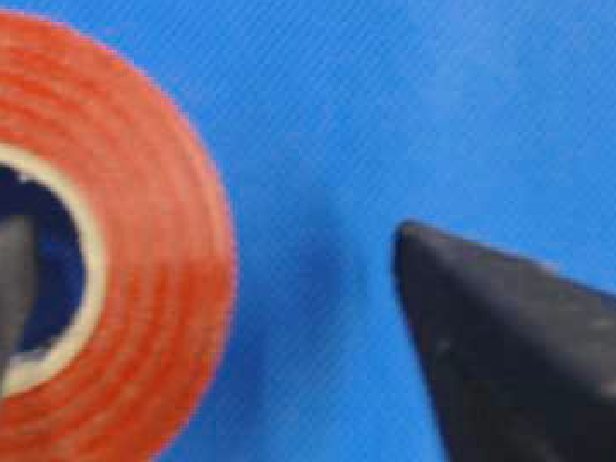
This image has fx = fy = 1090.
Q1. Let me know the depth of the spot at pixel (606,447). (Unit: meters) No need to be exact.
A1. Looks like 0.10 m.

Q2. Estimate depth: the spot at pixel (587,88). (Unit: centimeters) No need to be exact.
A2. Roughly 19 cm.

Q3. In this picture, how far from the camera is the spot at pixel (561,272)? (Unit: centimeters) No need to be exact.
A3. I'd say 19 cm.

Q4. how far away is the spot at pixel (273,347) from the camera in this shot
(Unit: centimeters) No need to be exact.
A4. 18 cm.

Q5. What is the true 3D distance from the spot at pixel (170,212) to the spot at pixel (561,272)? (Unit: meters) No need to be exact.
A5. That's roughly 0.07 m.

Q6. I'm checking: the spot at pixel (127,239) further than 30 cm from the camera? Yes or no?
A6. no

